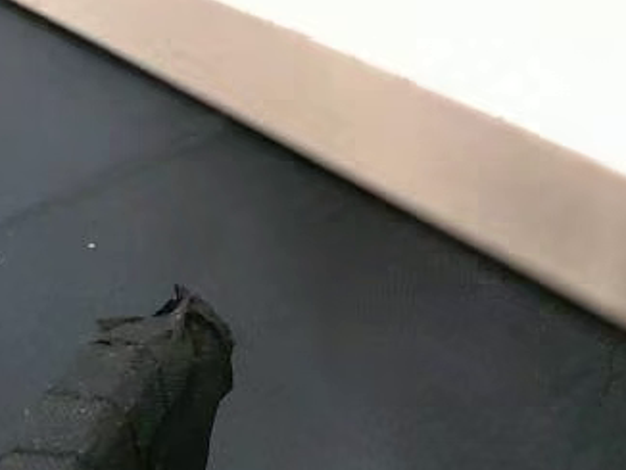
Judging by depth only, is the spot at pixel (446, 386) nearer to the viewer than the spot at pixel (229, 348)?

Nope.

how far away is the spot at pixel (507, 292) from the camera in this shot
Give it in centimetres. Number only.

17.9

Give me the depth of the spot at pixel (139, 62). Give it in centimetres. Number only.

27.0

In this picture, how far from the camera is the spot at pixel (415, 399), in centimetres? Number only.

16.1

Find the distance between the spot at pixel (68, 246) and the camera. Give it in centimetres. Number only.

21.5

